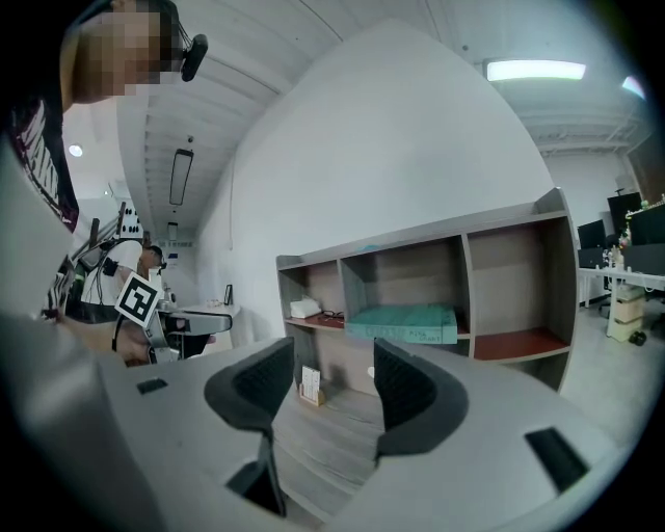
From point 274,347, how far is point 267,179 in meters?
1.114

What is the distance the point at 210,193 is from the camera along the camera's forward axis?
2164 millimetres

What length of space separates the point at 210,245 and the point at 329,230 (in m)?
2.212

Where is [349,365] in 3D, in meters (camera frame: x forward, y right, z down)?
(0.569, 0.070, 0.412)

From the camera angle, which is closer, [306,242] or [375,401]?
[375,401]

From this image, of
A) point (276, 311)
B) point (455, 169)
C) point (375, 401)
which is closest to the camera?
point (455, 169)

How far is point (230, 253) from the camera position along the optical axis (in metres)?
1.356

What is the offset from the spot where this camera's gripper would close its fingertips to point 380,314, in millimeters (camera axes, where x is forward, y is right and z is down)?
(302, 140, 86)

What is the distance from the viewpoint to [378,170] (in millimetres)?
484

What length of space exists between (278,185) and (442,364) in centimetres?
100.2

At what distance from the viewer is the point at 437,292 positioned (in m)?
0.389

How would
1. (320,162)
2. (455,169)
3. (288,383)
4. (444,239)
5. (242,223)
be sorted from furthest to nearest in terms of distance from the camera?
(242,223)
(320,162)
(455,169)
(444,239)
(288,383)

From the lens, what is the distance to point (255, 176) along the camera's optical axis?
3.450 ft

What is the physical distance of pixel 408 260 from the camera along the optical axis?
0.440 meters

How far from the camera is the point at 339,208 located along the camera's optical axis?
0.589 m

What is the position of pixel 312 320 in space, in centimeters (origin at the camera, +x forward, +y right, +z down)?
(54.9, -7.3, 20.7)

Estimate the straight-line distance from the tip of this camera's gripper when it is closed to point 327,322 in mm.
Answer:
424

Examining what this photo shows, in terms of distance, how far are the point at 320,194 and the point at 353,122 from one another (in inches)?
13.97

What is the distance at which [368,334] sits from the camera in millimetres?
338

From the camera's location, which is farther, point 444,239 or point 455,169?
point 455,169

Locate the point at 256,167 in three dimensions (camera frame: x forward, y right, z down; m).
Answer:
(1.048, -0.597, -0.753)

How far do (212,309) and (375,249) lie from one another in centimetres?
154.9

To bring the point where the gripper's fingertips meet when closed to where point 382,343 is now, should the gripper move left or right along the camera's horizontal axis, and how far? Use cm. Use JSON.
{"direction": "right", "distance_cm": 4.1}

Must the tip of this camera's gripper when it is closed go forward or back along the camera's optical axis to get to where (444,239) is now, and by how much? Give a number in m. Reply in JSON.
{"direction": "forward", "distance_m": 0.197}

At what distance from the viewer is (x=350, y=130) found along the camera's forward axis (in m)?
0.541

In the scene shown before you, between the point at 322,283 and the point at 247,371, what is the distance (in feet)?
1.913

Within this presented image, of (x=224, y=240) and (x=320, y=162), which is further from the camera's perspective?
(x=224, y=240)
